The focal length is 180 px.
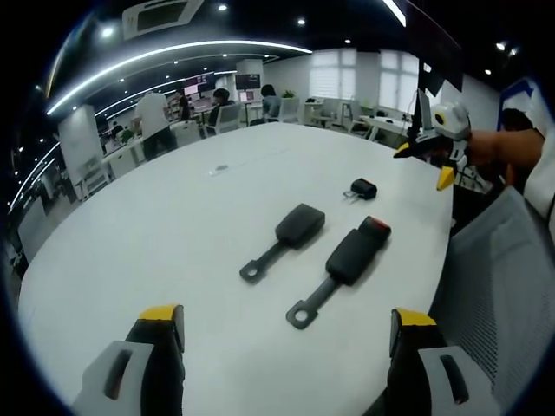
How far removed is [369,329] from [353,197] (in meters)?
0.27

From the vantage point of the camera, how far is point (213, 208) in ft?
1.12

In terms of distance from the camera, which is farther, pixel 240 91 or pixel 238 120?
pixel 240 91

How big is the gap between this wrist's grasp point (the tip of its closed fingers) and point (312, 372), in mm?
96

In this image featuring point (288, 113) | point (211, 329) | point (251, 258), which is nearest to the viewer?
point (211, 329)

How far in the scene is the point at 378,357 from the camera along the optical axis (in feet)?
0.46

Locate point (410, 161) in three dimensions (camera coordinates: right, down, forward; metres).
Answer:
(0.482, -0.230, 0.564)

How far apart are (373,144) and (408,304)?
72.4cm

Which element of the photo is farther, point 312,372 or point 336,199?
point 336,199

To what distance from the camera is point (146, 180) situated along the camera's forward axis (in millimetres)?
472

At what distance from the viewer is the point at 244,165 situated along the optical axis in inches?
19.83

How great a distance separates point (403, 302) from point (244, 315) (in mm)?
198

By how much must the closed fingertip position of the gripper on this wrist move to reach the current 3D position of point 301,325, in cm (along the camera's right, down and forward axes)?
(1.4, 5.4, 6.0)

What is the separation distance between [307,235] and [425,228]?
245 mm

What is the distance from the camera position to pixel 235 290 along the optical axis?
21.1 centimetres

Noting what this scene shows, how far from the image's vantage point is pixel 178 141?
75.39 inches

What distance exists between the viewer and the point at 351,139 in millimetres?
737

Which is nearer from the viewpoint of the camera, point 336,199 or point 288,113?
point 336,199

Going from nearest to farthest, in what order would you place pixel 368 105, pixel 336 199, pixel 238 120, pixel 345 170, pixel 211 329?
1. pixel 211 329
2. pixel 336 199
3. pixel 345 170
4. pixel 238 120
5. pixel 368 105

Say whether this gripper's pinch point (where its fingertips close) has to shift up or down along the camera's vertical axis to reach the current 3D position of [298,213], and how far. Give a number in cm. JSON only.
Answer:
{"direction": "up", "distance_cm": 7.0}

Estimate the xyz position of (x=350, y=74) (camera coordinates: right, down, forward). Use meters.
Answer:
(1.580, -3.542, 3.202)

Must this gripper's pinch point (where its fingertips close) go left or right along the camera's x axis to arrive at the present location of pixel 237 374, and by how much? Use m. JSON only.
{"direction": "left", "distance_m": 0.052}

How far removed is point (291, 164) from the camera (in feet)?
1.64

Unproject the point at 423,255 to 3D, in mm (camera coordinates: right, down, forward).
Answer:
(230, 57, 240)

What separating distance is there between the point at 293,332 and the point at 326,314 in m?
0.04

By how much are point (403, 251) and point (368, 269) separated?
79mm

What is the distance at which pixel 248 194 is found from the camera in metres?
0.38
